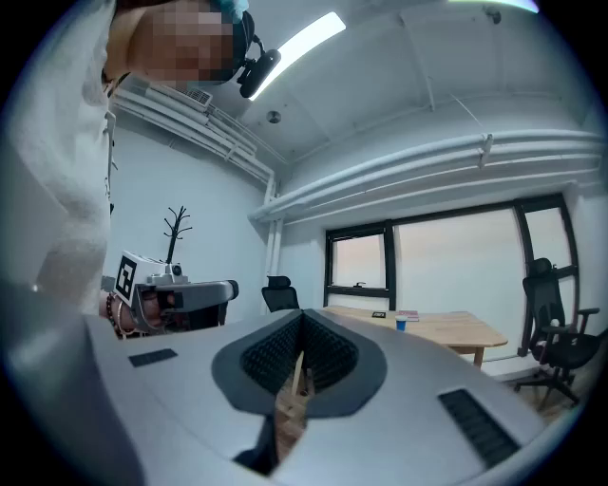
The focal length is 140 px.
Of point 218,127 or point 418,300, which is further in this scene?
point 218,127

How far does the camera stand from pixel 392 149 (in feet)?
4.780

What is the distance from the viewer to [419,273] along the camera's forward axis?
1.355 meters

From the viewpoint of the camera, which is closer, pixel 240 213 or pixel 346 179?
pixel 346 179

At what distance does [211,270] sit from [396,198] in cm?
257.4

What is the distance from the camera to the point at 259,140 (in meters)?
1.999

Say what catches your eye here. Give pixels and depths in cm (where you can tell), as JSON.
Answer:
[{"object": "coat rack", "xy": [177, 233], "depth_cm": 142.7}, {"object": "wooden table", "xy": [446, 330]}]

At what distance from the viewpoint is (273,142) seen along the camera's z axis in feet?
7.546

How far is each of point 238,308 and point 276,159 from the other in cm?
278.5

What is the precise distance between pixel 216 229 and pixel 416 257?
271.4cm

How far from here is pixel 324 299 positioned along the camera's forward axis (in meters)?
1.983

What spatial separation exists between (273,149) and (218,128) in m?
0.944

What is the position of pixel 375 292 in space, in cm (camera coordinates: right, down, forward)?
(88.8, 66.1, 159.0)

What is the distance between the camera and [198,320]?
175mm

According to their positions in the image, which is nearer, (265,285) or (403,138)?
(403,138)

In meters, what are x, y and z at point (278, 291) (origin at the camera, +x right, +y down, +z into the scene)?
(-0.288, 0.634, 1.647)

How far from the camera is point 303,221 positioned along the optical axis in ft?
7.495

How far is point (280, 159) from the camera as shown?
7.873ft
